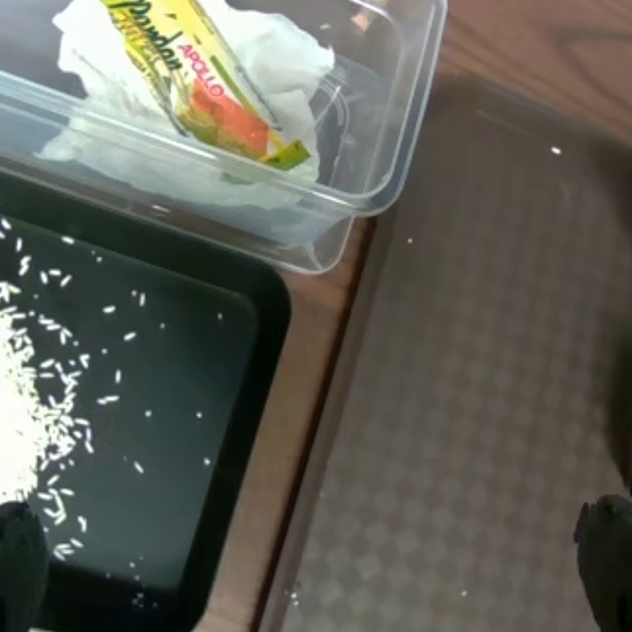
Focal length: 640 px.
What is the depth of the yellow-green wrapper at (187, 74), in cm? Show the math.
True span ≈ 4.9 cm
Opposite edges: (155, 97), (229, 45)
Span in the image = √((229 - 155)² + (97 - 45)²) = 90 px
Depth = focal length · true span / span in the image = 640 · 4.9 / 90 = 34.8 cm
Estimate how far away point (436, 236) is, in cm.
39.4
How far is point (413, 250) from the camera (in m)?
0.388
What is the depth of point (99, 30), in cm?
32.1
